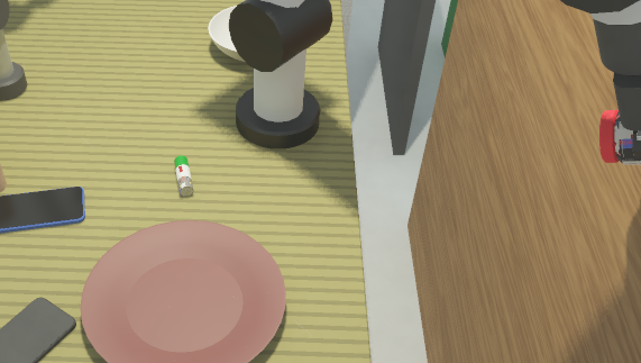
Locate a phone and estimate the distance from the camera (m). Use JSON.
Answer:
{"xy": [31, 210], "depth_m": 1.003}

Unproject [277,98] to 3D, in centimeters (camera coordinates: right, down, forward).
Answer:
(-6.6, -12.8, 110.9)

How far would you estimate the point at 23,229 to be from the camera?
983 millimetres

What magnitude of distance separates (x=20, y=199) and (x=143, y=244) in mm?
211

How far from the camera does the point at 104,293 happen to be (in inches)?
35.44

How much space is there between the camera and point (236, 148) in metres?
1.14

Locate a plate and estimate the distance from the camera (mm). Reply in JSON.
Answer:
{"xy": [183, 302], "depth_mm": 911}

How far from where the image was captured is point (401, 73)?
2.49 meters

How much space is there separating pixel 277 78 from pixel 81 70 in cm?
41.2

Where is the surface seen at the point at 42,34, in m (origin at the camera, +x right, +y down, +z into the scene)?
(-0.532, -0.282, 1.346)

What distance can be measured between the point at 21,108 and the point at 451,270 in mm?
1059

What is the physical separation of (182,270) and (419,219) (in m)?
1.31

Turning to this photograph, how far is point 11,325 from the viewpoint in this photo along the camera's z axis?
2.823ft

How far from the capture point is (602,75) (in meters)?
1.00

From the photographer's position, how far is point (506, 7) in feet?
4.68

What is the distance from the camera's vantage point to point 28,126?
1149 mm
